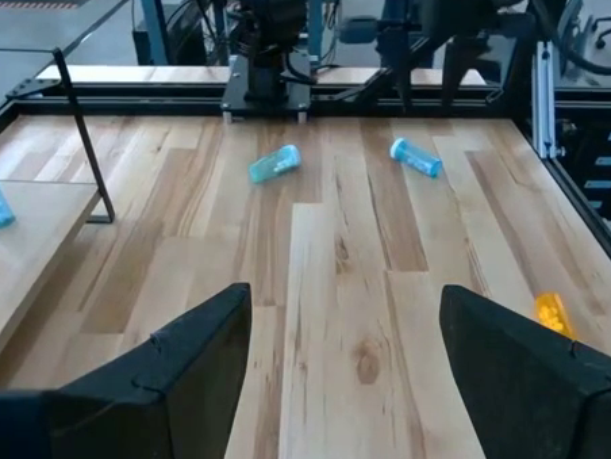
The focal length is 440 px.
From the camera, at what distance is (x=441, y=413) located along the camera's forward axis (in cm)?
30.7

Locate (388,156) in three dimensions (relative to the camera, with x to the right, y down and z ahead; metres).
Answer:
(0.107, -0.093, 0.559)

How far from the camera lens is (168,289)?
15.58 inches

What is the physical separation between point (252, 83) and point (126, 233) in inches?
11.47

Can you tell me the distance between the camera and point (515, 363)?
0.245ft

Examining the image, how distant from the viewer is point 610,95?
64.8cm

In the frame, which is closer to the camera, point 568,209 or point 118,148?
point 568,209

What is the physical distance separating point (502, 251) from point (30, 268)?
0.422 meters

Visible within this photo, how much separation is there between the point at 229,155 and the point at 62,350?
302 mm

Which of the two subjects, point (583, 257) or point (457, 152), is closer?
point (583, 257)

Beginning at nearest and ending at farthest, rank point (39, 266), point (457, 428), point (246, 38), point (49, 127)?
1. point (457, 428)
2. point (39, 266)
3. point (246, 38)
4. point (49, 127)

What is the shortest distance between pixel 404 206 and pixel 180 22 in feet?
5.456

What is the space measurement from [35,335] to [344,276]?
0.263 m

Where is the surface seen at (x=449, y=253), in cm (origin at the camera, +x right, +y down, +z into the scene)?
(14.1, 2.4, 42.6)

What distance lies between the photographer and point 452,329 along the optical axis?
9.9 cm

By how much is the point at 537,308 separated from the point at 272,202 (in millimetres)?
281

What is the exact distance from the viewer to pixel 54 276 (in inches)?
16.00

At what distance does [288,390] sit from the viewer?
0.321 metres

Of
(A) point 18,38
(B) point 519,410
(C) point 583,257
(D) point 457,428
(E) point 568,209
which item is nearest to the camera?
(B) point 519,410

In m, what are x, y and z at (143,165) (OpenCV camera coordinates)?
(-0.199, -0.079, 0.545)

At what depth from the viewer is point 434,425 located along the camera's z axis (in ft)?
0.985

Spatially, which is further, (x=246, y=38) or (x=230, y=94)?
(x=230, y=94)

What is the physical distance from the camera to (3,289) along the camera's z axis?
33.5 cm
